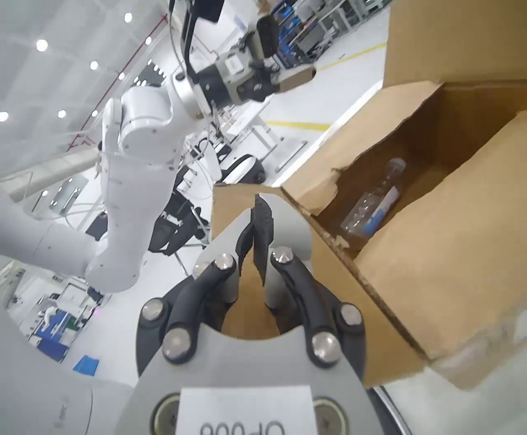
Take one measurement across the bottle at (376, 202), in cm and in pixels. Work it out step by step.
Real size ≈ 15.3 cm
Edge pixels: (350, 238), (405, 163)
Size in pixels = √((405 − 350)² + (238 − 163)²) = 93 px
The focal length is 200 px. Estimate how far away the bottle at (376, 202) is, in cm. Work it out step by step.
Depth = focal length × real size ÷ size in pixels = 200 × 15.3 ÷ 93 = 32.9 cm
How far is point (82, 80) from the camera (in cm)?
450.2
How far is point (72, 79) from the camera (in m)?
4.237
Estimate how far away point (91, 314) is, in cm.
436.5
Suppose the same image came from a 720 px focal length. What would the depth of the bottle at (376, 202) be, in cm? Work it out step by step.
Depth = focal length × real size ÷ size in pixels = 720 × 15.3 ÷ 93 = 118.5 cm
